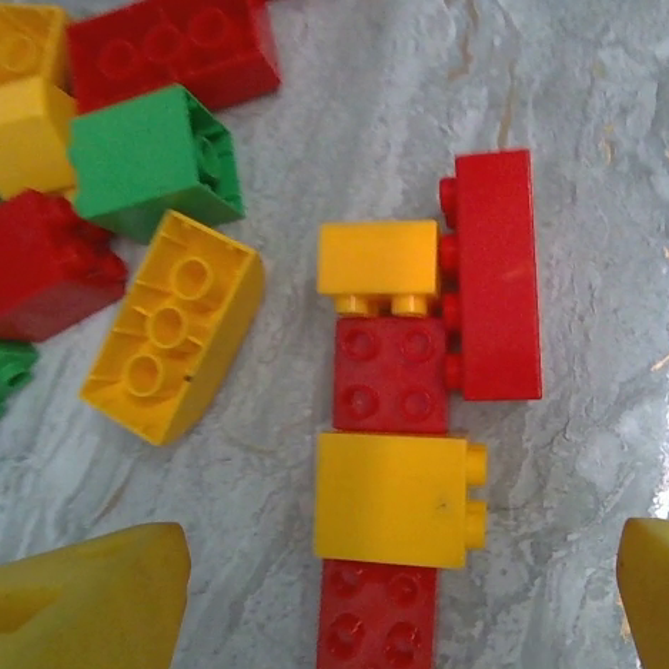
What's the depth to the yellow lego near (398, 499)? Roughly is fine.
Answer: Maybe 14 centimetres.
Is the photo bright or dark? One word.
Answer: Bright
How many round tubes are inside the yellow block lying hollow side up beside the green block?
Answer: There are three round tubes inside it.
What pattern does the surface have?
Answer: The surface has a grey, streaky, marble-like pattern.
